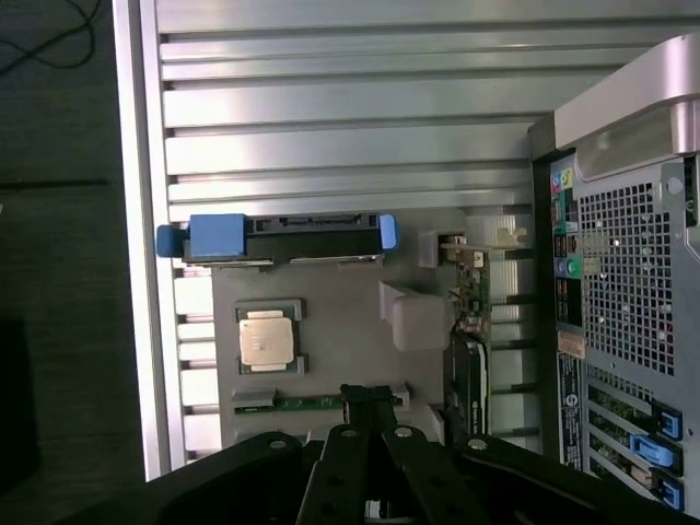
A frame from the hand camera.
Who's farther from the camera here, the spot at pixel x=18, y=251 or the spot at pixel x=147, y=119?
The spot at pixel x=18, y=251.
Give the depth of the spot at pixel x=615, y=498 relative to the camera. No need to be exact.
3 inches.
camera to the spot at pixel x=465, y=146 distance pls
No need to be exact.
15 inches.
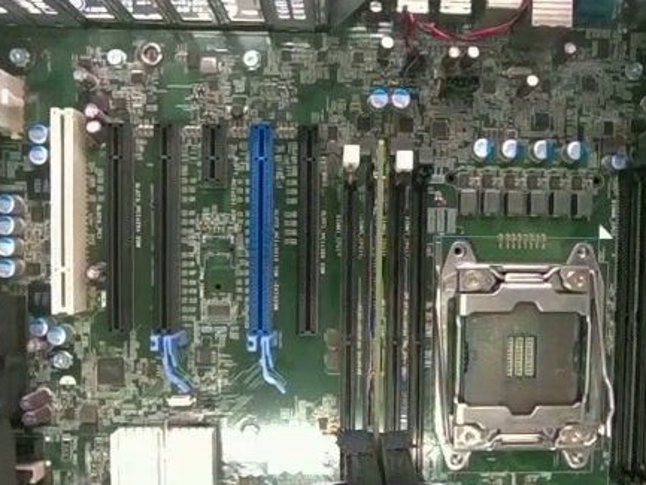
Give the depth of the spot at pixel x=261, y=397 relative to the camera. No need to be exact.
10 inches.
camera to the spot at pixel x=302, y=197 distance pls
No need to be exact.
10 inches.
